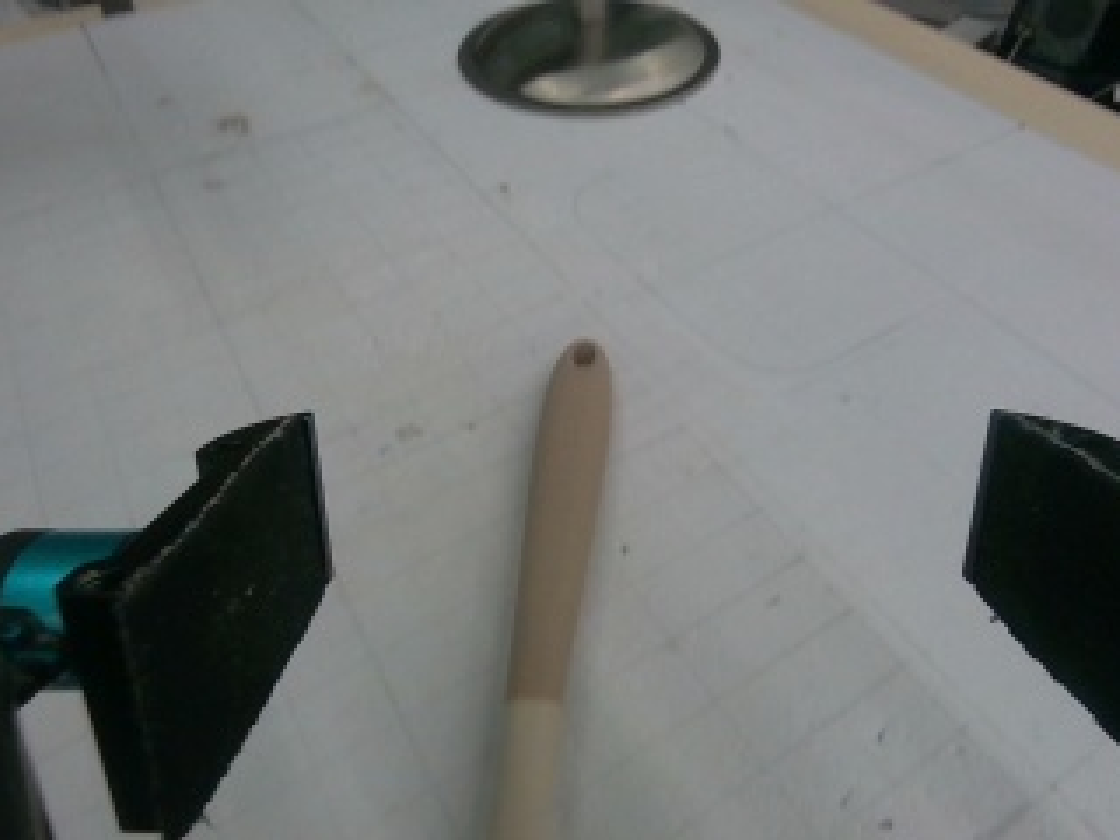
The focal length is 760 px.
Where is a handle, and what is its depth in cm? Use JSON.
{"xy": [568, 463], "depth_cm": 22.6}
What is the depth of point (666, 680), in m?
0.20
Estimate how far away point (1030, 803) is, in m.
0.17
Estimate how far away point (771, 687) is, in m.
0.19
